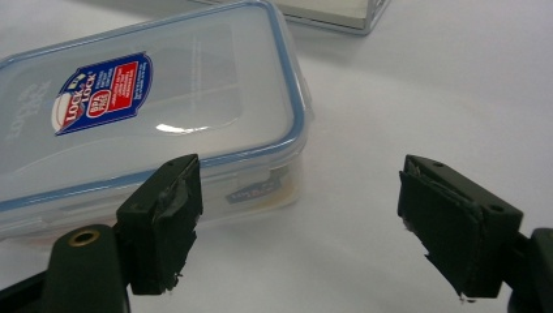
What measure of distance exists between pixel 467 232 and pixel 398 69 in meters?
0.18

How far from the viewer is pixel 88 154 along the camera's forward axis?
5.33 inches

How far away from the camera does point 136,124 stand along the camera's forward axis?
0.14 metres

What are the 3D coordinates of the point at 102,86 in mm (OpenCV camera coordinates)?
(-98, -40, 159)

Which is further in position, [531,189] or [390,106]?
[390,106]

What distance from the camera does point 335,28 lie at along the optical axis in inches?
9.81

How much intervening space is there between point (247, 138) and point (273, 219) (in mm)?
69

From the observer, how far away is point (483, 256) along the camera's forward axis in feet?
0.22

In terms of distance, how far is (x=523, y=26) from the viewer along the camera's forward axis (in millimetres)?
222

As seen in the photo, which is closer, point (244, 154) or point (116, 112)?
point (244, 154)

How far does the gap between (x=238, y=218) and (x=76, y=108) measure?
11.0 cm

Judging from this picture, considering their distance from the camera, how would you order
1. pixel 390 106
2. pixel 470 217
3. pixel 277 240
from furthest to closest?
1. pixel 390 106
2. pixel 277 240
3. pixel 470 217

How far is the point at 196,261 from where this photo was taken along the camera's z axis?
169 millimetres

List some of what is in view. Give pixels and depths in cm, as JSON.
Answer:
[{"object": "food box", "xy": [149, 110], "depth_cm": 14.5}, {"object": "rack", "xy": [333, 17], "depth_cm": 24.5}]

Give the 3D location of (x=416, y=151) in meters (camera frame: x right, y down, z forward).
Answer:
(0.092, -0.003, 0.183)

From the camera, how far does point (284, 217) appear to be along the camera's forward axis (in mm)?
175

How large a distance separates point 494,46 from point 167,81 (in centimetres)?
24.1

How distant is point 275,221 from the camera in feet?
0.57
